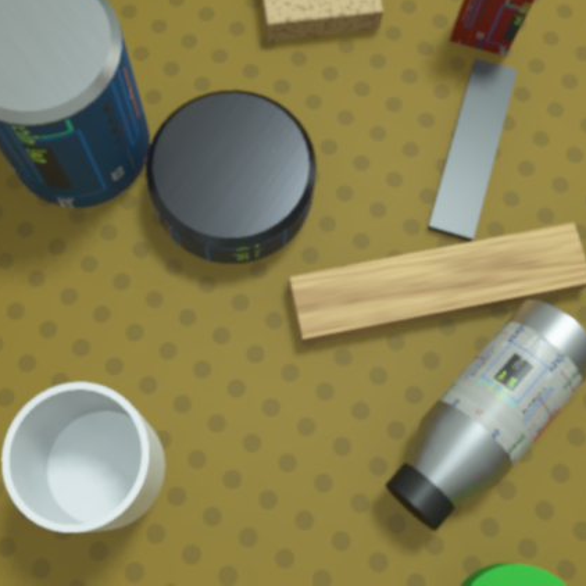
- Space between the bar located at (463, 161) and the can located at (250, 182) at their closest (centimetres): 6.1
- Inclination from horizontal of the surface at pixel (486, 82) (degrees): 0
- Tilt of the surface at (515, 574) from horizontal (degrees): 0
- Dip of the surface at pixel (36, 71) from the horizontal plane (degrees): 0
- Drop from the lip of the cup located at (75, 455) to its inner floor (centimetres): 6.6
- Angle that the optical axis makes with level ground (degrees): 75
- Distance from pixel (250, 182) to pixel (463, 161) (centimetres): 11.8
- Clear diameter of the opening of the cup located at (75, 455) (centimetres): 5.4
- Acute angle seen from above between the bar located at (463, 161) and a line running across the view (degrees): 73
